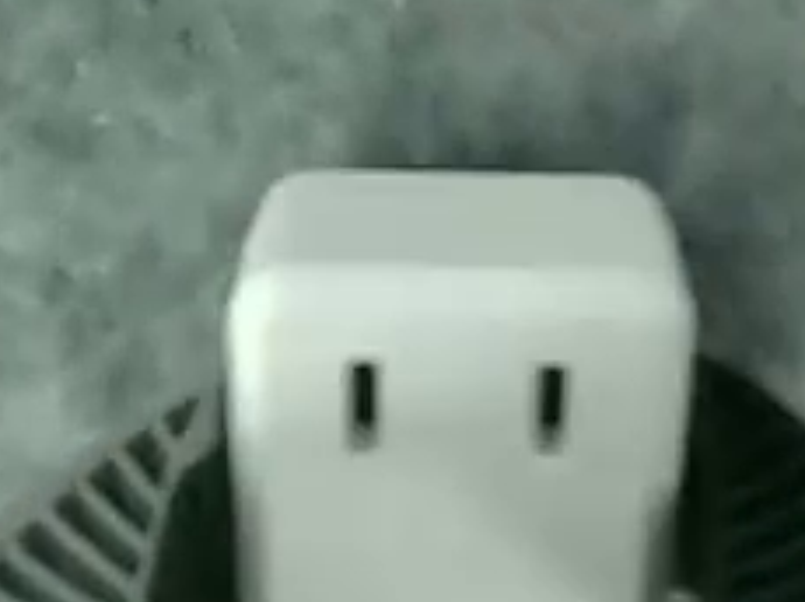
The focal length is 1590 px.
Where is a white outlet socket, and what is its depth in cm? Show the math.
Pixel: (460, 575)
Opposite edges: (236, 535), (673, 535)
Apparent size = 673 - 236 = 437 px
True size ≈ 2.7 cm
Depth = focal length × true size / apparent size = 1590 × 2.7 / 437 = 9.8 cm
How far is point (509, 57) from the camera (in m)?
0.114
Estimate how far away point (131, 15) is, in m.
0.109
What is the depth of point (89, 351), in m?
0.115
